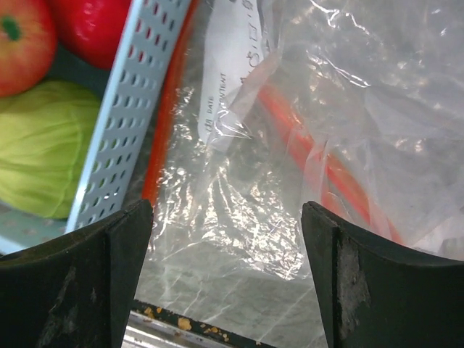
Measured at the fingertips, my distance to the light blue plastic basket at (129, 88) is ten centimetres.
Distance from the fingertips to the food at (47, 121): twelve centimetres.
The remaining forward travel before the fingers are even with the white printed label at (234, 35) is thirteen centimetres.
